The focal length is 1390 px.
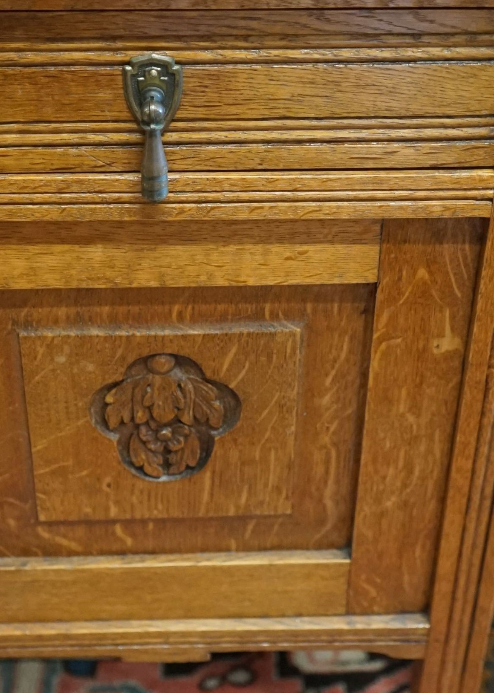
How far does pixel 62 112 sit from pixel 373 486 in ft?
1.04

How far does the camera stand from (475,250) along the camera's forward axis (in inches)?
29.4

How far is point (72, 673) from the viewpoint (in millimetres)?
1378

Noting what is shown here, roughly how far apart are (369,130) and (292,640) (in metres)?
0.39

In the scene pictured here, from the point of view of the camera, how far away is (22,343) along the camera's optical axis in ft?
2.54

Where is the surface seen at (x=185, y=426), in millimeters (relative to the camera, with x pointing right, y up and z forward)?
(-36, -46, 823)

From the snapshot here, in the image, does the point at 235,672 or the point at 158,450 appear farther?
the point at 235,672

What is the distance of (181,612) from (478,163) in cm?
38

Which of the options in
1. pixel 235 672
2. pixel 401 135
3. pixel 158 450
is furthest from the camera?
pixel 235 672

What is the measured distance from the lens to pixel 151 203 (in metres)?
0.70

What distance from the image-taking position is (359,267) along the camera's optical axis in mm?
749

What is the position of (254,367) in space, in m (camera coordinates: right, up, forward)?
(0.00, -0.01, 0.80)

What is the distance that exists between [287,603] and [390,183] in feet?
1.09

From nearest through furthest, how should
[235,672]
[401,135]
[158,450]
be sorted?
1. [401,135]
2. [158,450]
3. [235,672]

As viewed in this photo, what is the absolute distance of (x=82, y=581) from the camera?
90cm

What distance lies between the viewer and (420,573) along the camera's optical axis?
2.98 feet

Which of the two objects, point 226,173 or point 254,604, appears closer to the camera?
point 226,173

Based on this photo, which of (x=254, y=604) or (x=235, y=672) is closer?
(x=254, y=604)

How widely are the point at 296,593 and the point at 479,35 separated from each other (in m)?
0.41

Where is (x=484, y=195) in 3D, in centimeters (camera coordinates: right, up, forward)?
(12, 8, 71)

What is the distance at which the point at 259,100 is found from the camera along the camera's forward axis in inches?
26.4

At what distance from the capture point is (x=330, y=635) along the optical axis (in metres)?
0.94

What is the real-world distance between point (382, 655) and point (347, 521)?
1.52 ft
